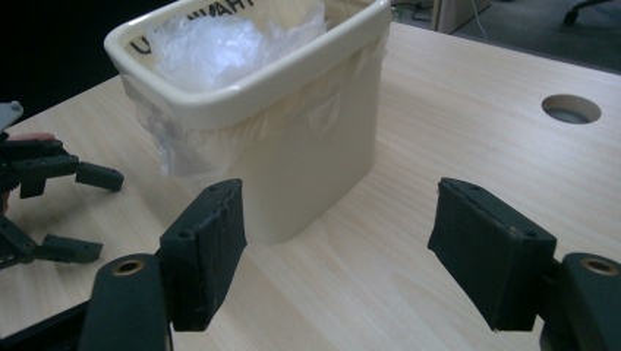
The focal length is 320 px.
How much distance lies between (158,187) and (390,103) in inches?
10.57

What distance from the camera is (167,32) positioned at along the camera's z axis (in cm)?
24.0

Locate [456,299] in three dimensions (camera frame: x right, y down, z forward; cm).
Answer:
(10.0, 8.4, 21.6)

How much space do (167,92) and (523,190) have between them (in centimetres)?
27.6

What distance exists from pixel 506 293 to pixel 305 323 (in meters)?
0.174

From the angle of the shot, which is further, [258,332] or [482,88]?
[482,88]

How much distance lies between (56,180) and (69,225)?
0.083m

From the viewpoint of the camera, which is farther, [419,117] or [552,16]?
[552,16]

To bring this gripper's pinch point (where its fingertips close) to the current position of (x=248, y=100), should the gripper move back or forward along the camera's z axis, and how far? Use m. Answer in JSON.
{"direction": "forward", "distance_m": 0.044}

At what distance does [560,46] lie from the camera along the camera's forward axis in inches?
60.27

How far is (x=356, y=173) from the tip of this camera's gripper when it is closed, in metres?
0.172

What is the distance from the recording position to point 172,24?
0.248 meters

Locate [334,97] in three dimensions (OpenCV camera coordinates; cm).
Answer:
(1.6, -5.0, 20.2)

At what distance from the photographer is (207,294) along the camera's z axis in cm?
7.0

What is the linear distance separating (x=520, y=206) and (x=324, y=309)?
17.6cm

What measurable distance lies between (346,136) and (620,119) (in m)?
0.276

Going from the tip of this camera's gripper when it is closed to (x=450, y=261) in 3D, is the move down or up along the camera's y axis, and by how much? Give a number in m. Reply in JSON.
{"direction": "down", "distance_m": 0.018}

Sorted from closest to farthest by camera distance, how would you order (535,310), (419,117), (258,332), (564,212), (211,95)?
1. (535,310)
2. (211,95)
3. (258,332)
4. (564,212)
5. (419,117)

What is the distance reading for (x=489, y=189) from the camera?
0.883 feet

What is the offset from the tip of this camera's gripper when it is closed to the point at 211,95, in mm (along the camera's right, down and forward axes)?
(-55, -44, 38)

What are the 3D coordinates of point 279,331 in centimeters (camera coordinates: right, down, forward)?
(-2.1, 10.7, 21.8)

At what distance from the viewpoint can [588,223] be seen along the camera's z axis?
0.237 meters

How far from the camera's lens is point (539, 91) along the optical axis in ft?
1.126

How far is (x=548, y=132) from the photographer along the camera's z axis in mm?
302

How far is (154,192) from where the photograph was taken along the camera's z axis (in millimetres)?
325

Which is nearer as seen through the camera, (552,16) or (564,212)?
(564,212)

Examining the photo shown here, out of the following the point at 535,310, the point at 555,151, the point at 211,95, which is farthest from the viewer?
the point at 555,151
